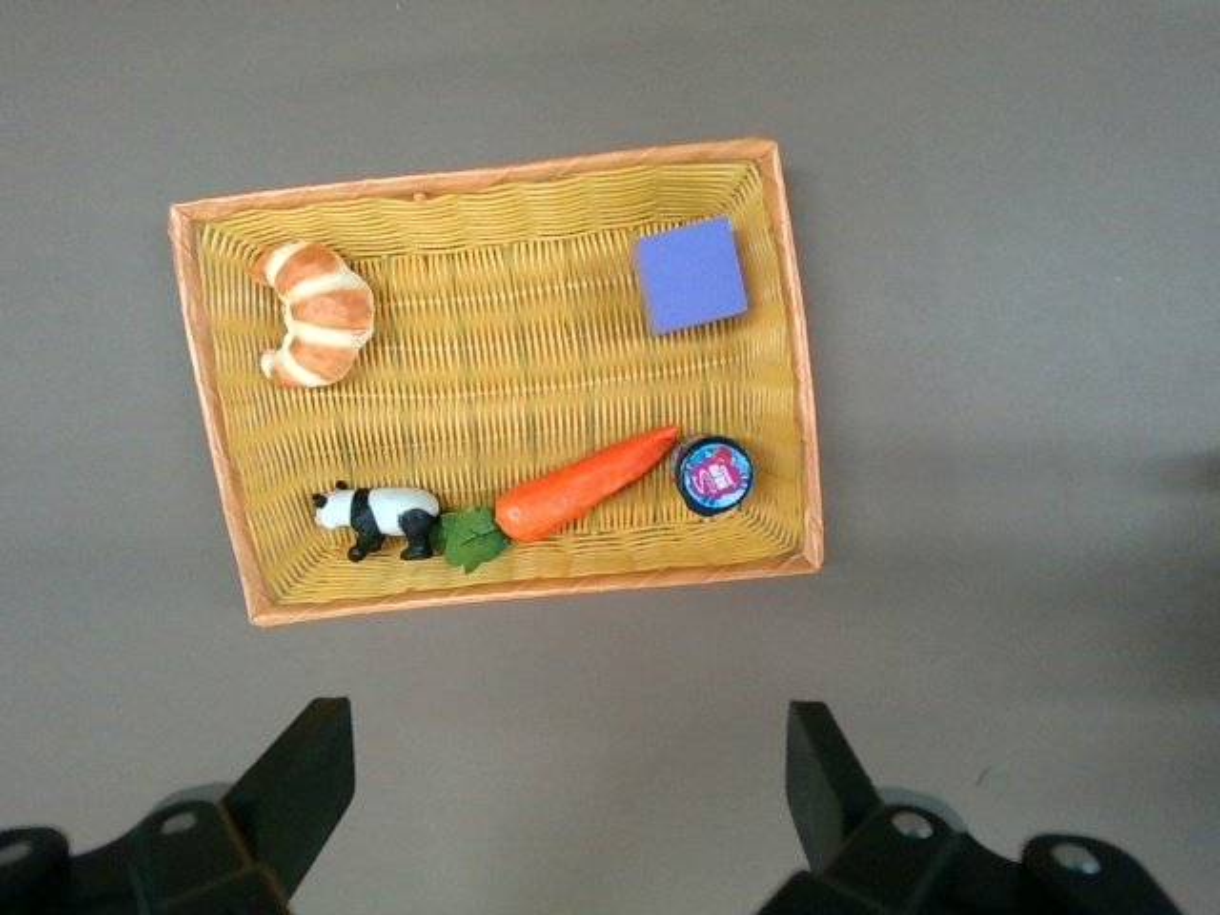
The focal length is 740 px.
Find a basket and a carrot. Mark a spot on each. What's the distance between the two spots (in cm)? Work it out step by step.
Basket: at (509, 361), depth ~ 53.8 cm
Carrot: at (557, 496), depth ~ 51.7 cm
Offset across the image ~ 10.4 cm
Depth offset = 53.8 - 51.7 = 2.1 cm
Distance = sqrt(offset across the image**2 + depth offset**2) = sqrt(10.4**2 + 2.1**2) = 10.6 cm
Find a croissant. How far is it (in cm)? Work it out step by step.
Location: (328, 300)
Edge pixels: (307, 242), (322, 385)
Apparent size = sqrt((322 - 307)**2 + (385 - 242)**2) = 144 px
Actual size ~ 9.5 cm
Depth = focal length * actual size / apparent size = 740 * 9.5 / 144 = 48.8 cm
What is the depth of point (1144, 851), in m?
0.574
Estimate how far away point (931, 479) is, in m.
0.547
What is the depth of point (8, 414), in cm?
54.7
